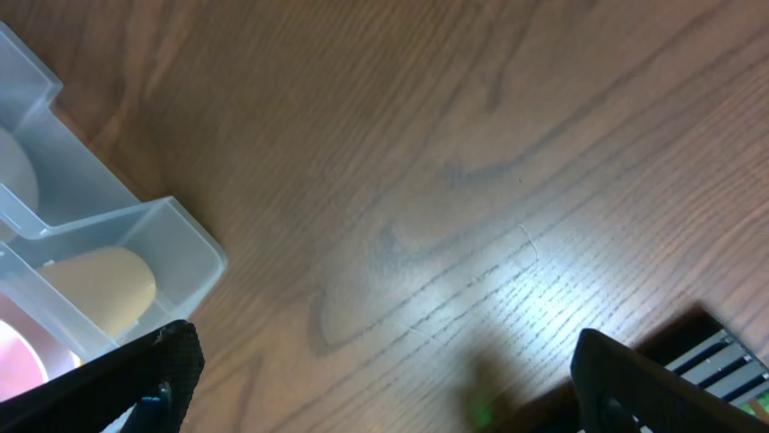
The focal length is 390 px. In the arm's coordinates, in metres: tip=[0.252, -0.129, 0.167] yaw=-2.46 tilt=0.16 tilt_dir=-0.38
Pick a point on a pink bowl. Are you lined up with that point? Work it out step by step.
Pink bowl: at (22, 371)
Spot straight below the gripper: (403, 193)
Offset right in the picture: about -0.196 m
Offset up in the picture: about -0.077 m
Picture right, in the arm's axes = (cos(yaw), sin(yaw)) = (cos(-2.46), sin(-2.46)) = (-0.777, -0.630)
Picture up, in the arm's axes = (-sin(yaw), cos(yaw)) = (0.630, -0.777)
Move = offset right * picture right + offset up * picture up = -0.196 * (-0.777, -0.630) + (-0.077) * (0.630, -0.777) = (0.104, 0.183) m
Goal = tip + move = (0.252, -0.129) + (0.104, 0.183) = (0.356, 0.054) m
Length of the move = sqrt(0.104^2 + 0.183^2) = 0.210 m
Lined up (within 0.02 m)? 0.210 >= 0.02, so no
